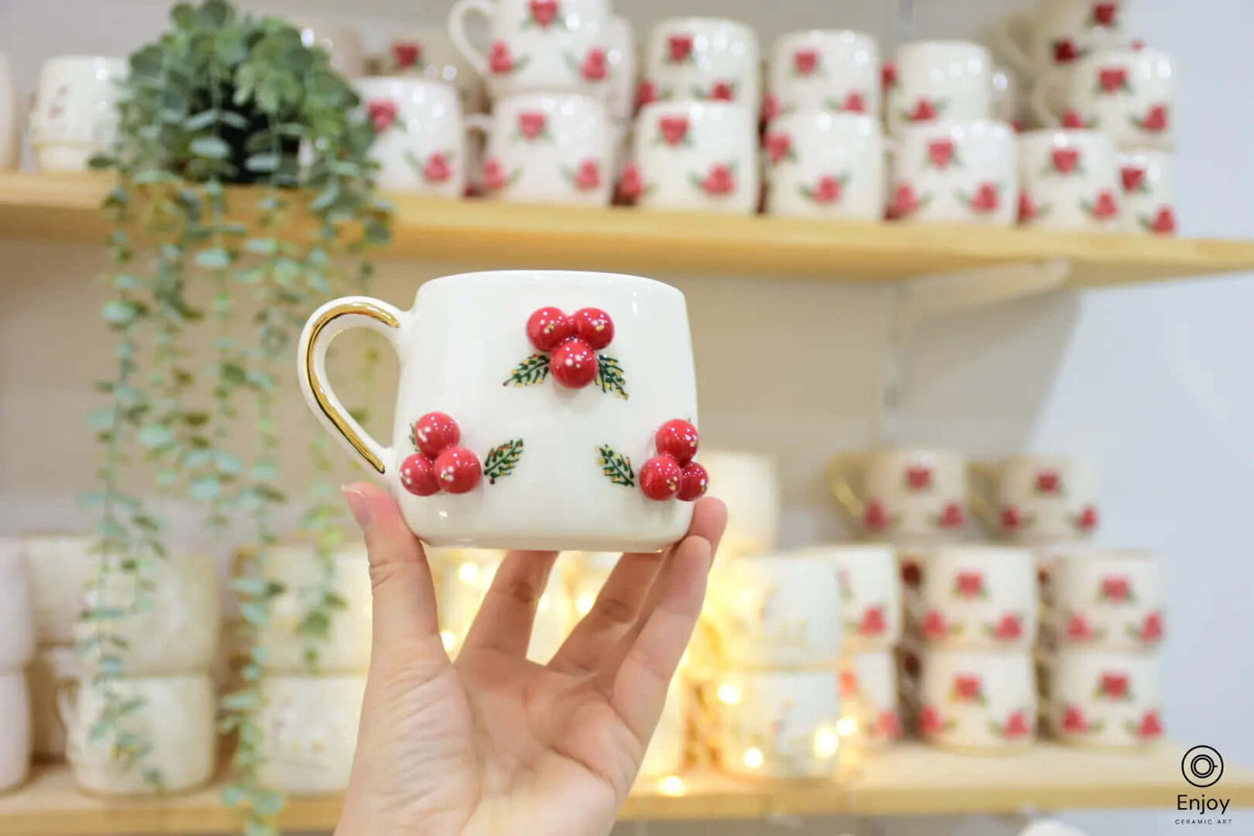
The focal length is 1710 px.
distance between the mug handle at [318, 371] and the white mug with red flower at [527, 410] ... 0.08 metres
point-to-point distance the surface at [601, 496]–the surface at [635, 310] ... 0.06 metres
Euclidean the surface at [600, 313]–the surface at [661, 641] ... 0.12 metres
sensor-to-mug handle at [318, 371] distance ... 0.55 metres
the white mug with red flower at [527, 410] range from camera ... 0.52 metres
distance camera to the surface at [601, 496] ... 0.52 metres
